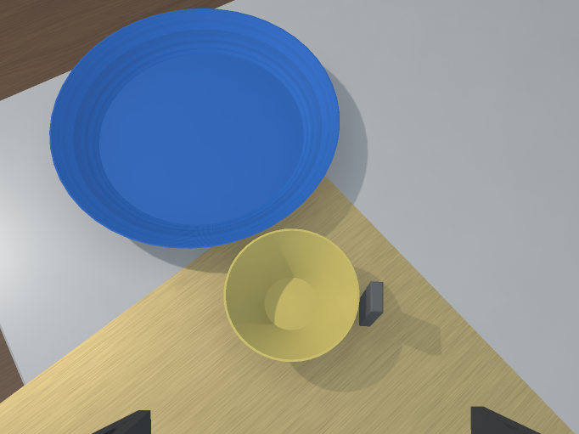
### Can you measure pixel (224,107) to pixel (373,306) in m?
0.232 m

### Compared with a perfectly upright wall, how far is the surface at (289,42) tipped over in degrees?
48 degrees

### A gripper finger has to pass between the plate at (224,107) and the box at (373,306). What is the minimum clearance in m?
0.081 m

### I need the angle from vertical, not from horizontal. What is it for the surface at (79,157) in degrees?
48 degrees

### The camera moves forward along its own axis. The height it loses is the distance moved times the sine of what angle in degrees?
66 degrees

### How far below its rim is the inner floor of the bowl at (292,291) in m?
0.035 m

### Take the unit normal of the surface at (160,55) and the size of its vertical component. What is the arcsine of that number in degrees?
48 degrees

